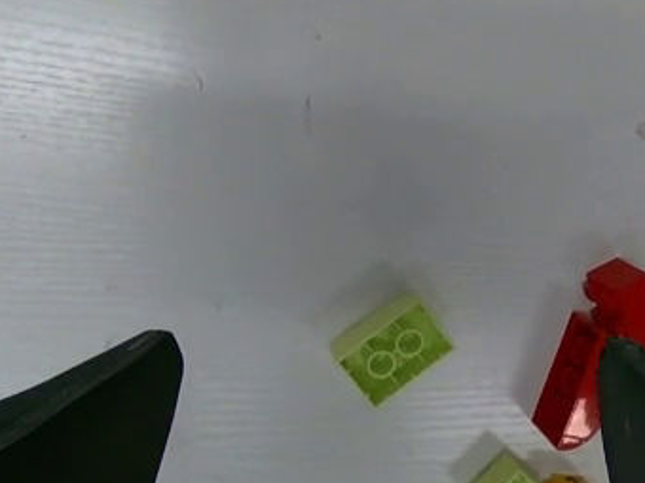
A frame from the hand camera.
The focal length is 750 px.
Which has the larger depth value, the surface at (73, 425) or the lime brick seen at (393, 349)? the lime brick seen at (393, 349)
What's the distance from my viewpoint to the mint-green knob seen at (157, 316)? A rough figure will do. I'd need a view that shows the mint-green knob, and this one doesn't.
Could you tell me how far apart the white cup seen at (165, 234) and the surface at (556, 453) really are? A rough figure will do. No white cup in view, so I can't say.
